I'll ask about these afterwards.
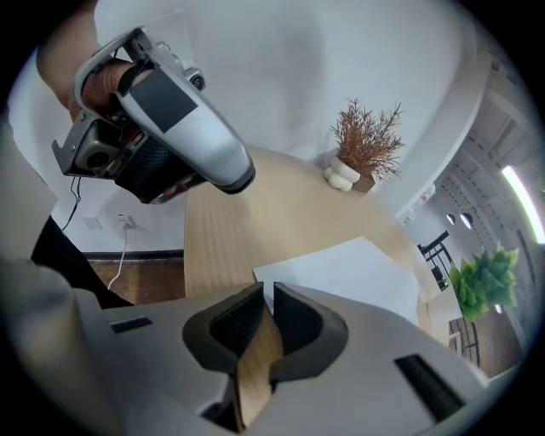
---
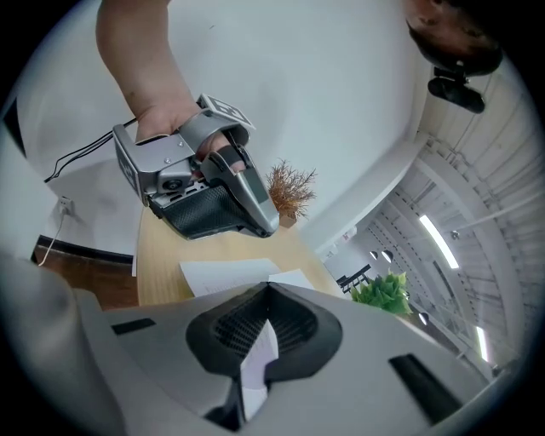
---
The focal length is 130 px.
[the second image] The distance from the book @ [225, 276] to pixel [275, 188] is 35.6 cm.
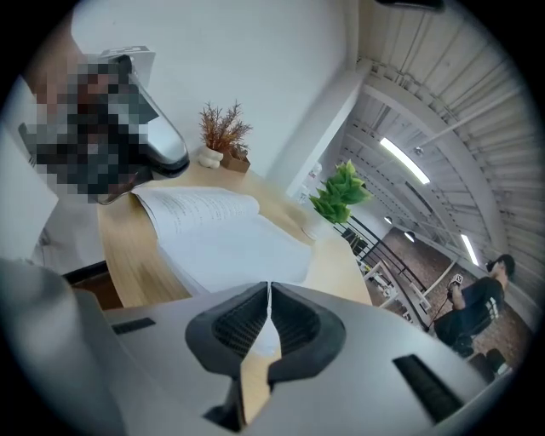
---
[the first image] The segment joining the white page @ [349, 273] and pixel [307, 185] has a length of 23.3 cm.
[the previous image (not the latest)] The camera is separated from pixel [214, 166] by 11.8 cm.
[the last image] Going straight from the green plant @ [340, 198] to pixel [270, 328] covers 40.6 cm.
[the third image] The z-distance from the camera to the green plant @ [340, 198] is 39.2 cm.
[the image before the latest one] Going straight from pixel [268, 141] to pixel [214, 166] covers 46.9 cm.
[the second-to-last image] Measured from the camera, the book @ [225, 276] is 21.9 cm away.
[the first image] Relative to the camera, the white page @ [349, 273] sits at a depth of 15.3 cm.
